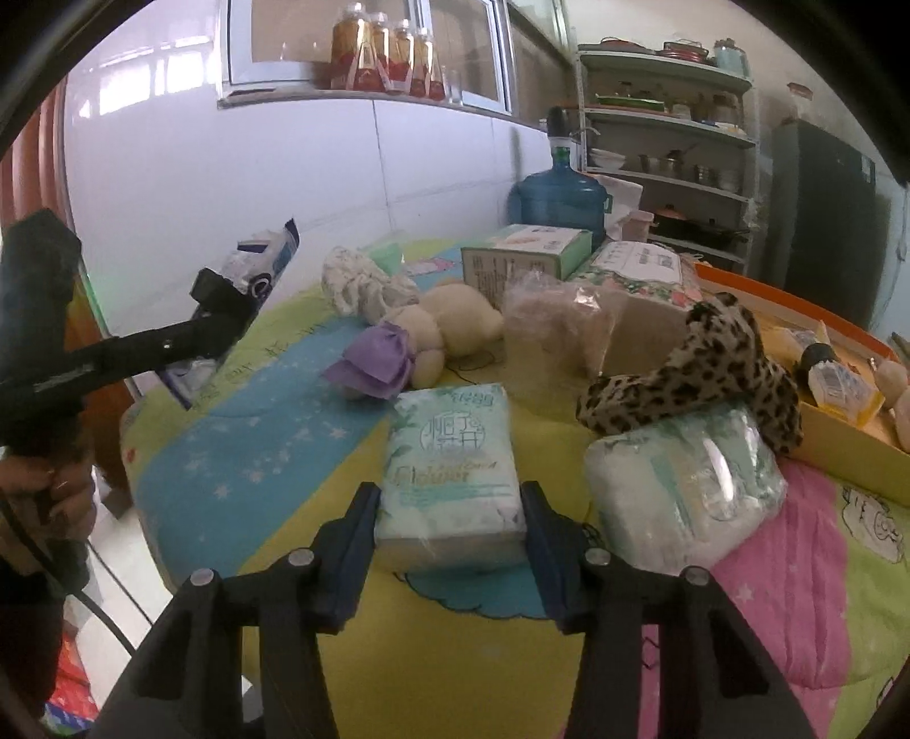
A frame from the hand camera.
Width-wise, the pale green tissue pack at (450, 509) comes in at 4.6 centimeters.
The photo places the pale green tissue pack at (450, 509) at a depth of 10.6 centimeters.
